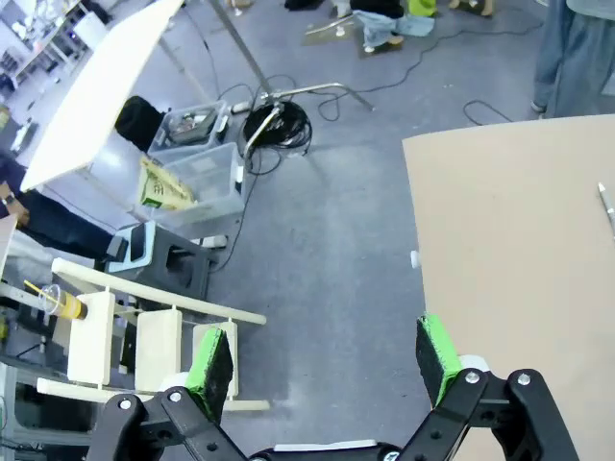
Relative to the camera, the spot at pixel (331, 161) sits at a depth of 68.0 inches.
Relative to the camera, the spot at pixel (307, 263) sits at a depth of 60.3 inches.
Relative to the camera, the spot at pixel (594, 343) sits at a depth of 13.6 inches.
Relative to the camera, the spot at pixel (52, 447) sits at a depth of 45.6 inches.
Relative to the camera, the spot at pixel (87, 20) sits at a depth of 146.7 inches.
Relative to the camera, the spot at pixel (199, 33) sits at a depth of 120.6 inches.
